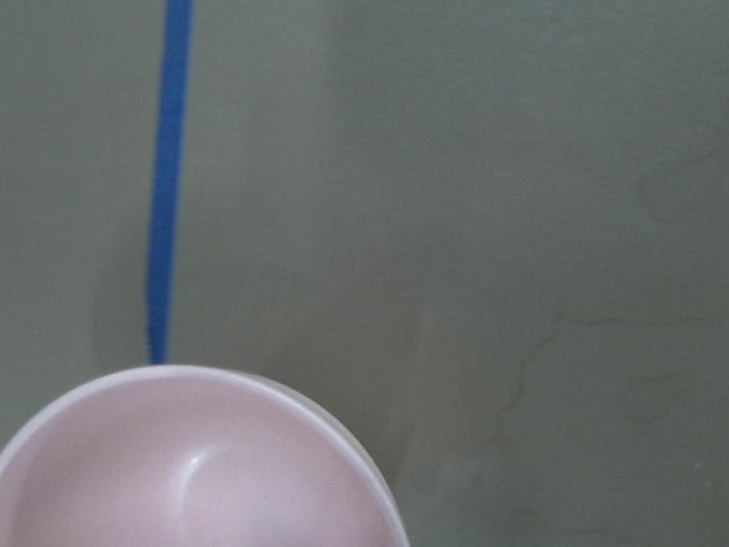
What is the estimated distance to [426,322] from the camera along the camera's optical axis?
0.188 metres

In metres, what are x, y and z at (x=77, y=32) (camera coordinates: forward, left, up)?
(0.200, 0.102, 0.085)

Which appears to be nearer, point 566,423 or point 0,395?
point 566,423

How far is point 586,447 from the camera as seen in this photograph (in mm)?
183

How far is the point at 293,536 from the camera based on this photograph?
188 mm

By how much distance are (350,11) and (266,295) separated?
97 mm

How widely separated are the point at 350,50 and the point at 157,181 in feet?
0.265

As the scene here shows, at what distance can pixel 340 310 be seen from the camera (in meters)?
0.193

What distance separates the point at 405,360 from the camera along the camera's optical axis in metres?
0.191

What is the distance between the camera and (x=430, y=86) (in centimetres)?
18.1

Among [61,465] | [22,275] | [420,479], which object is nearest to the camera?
[61,465]

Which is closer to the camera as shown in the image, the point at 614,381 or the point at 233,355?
the point at 614,381

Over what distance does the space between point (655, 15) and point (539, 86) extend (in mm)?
38

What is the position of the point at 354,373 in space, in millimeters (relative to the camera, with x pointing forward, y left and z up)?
(194, 3, -34)

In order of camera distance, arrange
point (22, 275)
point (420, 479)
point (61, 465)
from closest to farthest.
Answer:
point (61, 465) < point (420, 479) < point (22, 275)

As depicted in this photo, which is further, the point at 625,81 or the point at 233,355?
the point at 233,355

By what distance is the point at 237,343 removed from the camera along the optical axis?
0.201 metres

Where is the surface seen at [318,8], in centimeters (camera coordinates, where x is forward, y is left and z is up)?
(18.5, 1.5, 8.6)

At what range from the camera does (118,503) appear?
17.8cm

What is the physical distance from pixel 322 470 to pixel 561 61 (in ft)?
0.487

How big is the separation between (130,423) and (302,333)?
0.061m

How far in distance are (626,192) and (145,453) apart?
17.0 centimetres

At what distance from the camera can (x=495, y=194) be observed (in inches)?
7.11
